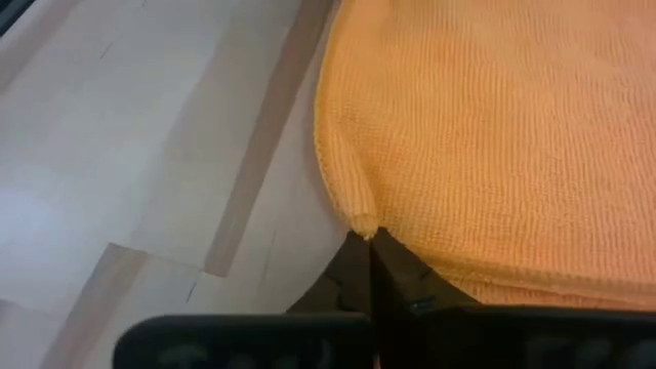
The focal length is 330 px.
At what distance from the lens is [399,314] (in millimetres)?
68

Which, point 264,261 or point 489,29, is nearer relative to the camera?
point 264,261

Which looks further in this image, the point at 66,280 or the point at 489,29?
the point at 489,29

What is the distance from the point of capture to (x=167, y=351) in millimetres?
36

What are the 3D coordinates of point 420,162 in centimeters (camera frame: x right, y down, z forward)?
(3.1, -0.8, 11.4)

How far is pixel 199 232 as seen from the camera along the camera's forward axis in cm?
10.8

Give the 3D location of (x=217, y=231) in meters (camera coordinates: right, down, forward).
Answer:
(-0.036, 0.014, 0.108)

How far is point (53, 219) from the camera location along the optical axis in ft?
0.36

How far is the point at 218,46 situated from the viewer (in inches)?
5.39

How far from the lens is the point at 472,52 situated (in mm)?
131

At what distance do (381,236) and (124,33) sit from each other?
5.36 inches

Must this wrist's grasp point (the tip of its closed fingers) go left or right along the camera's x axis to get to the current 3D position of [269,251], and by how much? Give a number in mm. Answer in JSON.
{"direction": "left", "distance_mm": 30}

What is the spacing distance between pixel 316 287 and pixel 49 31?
0.532 feet

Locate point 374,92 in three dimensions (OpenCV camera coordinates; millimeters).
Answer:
(17, -35, 124)

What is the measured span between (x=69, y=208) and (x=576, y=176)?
0.566 feet

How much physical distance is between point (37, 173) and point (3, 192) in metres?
0.01

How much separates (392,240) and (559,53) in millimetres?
106

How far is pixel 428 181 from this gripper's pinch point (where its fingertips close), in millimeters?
30

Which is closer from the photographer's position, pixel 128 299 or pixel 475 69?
pixel 128 299

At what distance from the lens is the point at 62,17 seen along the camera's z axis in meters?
0.14

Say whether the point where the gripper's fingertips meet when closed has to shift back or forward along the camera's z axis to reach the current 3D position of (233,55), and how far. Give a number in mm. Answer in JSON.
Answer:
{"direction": "forward", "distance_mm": 26}

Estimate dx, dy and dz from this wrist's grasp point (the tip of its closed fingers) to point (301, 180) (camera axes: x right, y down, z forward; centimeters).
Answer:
(-2.0, -2.0, 0.5)

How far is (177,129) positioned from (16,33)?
90 millimetres

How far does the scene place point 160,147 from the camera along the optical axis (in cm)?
12.0

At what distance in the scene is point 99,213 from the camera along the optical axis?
0.362 ft
